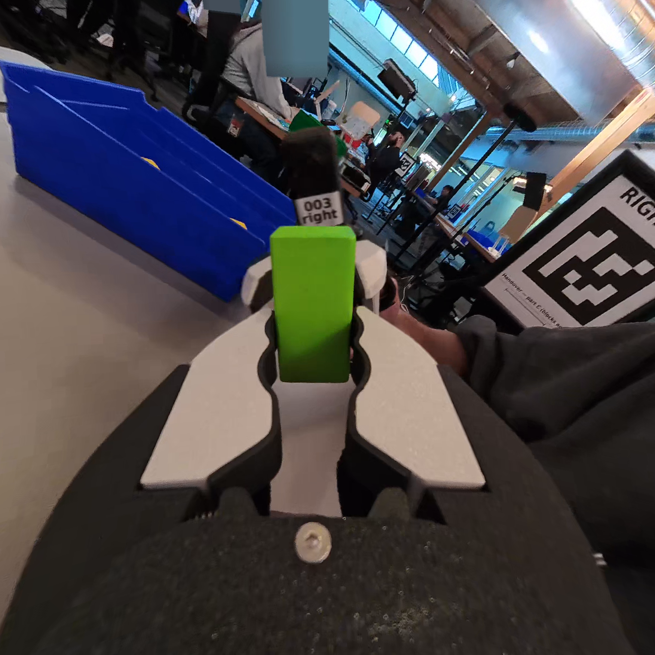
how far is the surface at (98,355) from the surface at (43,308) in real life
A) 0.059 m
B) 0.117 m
A
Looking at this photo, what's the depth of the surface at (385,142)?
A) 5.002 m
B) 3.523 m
B
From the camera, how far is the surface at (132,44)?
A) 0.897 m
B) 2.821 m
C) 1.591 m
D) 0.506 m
B
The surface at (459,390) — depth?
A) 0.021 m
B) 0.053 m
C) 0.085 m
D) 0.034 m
C
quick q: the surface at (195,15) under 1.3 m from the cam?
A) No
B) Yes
A
